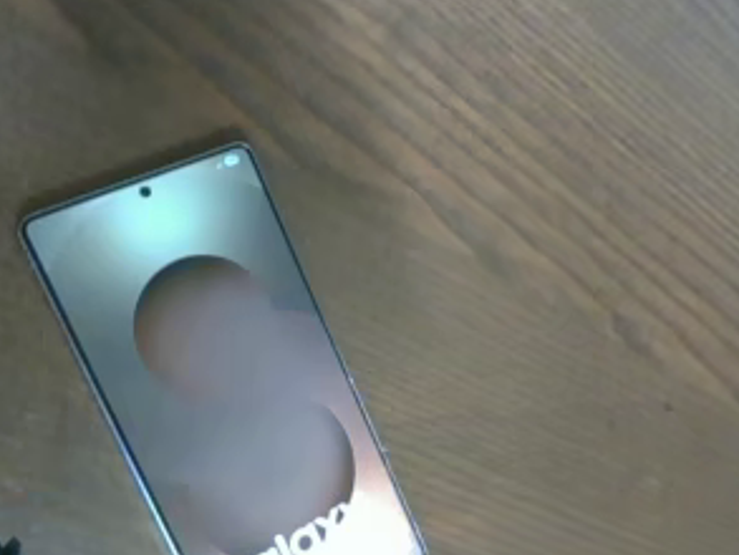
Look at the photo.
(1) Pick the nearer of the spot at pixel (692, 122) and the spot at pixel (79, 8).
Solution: The spot at pixel (79, 8)
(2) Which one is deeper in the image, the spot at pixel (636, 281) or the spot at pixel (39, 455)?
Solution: The spot at pixel (636, 281)
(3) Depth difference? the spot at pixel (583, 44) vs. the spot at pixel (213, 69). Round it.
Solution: 9 centimetres
